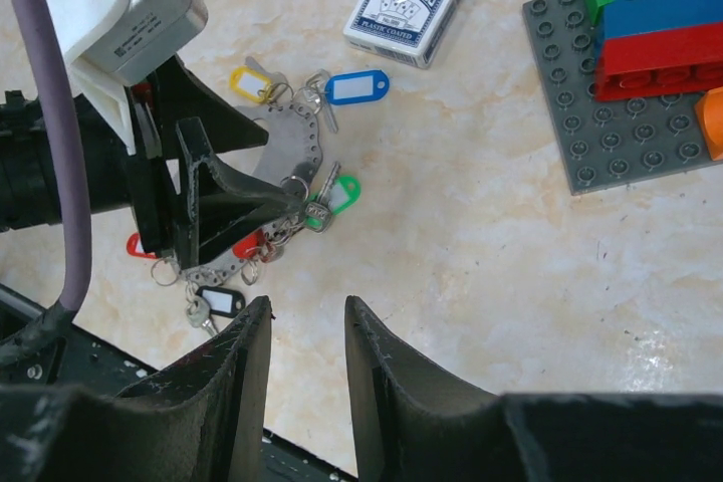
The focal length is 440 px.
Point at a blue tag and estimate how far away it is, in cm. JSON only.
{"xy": [355, 87], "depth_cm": 32.0}
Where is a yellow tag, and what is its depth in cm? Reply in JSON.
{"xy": [249, 82], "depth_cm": 36.2}
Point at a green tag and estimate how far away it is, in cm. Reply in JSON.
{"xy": [346, 186], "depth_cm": 31.4}
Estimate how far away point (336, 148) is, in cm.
32.2
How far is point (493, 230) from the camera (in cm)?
27.0
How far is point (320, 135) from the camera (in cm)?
33.0
